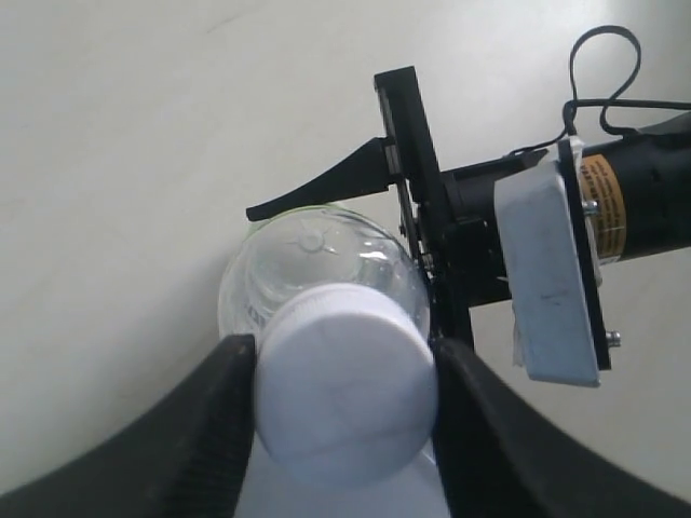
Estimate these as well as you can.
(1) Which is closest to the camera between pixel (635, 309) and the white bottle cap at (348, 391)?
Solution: The white bottle cap at (348, 391).
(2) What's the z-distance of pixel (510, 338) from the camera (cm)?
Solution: Roughly 34.3 centimetres.
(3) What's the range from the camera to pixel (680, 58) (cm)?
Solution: Roughly 44.9 centimetres.
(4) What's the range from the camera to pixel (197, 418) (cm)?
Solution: Roughly 8.1 centimetres.
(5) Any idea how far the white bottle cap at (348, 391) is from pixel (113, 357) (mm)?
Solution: Roughly 220 millimetres.
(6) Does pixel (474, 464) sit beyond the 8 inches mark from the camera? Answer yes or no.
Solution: No.
